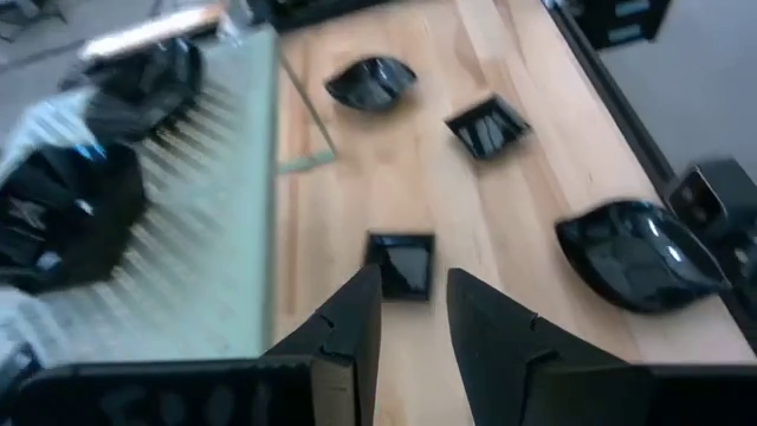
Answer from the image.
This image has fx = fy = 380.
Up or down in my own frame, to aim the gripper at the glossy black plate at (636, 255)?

down

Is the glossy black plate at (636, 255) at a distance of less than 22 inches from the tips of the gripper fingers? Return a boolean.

True

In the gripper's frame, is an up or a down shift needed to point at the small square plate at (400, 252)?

down

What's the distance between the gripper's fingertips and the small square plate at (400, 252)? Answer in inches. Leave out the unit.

8.8

